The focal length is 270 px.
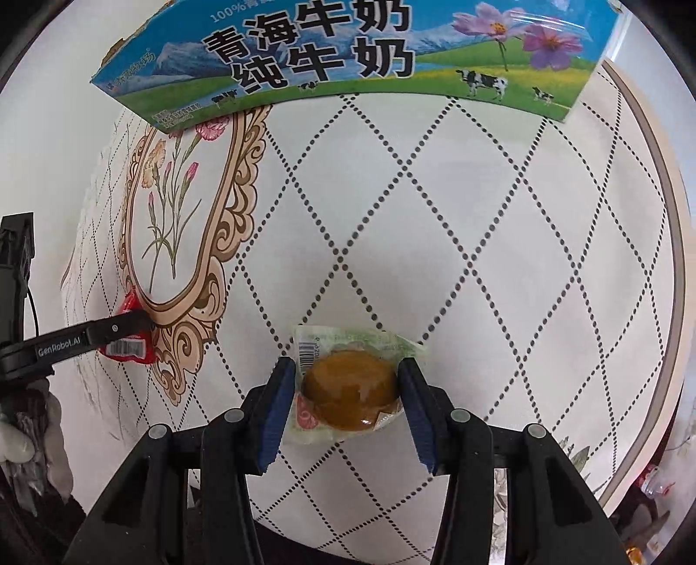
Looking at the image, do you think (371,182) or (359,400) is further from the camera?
(371,182)

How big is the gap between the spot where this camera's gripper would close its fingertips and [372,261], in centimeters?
5.5

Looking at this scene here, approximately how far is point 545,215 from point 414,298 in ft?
0.29

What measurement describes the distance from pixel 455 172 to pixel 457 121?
0.123ft

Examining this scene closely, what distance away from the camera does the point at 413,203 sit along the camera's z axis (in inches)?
5.11

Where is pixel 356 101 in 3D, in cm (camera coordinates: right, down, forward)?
(0.7, -12.5, 14.0)

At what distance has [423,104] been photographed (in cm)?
12.9

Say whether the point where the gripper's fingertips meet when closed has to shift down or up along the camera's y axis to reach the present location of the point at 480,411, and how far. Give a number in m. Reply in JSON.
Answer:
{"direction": "down", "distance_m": 0.024}

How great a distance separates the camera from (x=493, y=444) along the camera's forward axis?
0.07 m

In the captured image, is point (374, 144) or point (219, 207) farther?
point (219, 207)

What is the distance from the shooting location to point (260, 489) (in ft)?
0.55

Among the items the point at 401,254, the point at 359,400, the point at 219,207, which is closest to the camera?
the point at 359,400

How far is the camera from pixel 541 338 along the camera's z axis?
0.366 feet

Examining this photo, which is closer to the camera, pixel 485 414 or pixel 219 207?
pixel 485 414

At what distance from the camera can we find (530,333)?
0.11 metres

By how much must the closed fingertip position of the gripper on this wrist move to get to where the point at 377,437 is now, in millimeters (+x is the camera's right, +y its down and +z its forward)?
(17, 45, 9)

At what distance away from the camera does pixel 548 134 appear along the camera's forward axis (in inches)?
4.23

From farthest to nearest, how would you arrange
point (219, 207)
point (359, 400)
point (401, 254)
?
point (219, 207)
point (401, 254)
point (359, 400)

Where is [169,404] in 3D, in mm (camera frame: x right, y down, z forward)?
(-166, 103, 197)

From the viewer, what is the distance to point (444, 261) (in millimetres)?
125

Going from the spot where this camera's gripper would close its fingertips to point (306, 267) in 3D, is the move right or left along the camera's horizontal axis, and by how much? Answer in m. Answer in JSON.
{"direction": "left", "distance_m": 0.023}

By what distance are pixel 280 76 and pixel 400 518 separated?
0.996ft

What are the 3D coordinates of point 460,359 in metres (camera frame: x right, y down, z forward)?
(0.057, 0.032, 0.122)

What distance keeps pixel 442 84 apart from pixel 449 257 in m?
0.11

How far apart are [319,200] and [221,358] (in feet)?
0.41

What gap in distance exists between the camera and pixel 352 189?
0.14 meters

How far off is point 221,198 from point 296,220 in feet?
0.24
